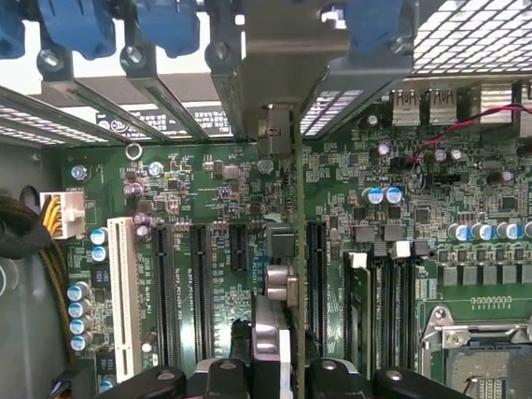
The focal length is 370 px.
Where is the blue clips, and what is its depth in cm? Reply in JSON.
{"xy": [71, 18], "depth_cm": 7.3}
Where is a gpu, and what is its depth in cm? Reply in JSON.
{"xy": [279, 280], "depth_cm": 12.4}
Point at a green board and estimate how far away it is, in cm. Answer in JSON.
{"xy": [417, 233], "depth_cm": 19.6}
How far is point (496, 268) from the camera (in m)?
0.190
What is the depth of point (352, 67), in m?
0.085
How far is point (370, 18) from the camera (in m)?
0.074
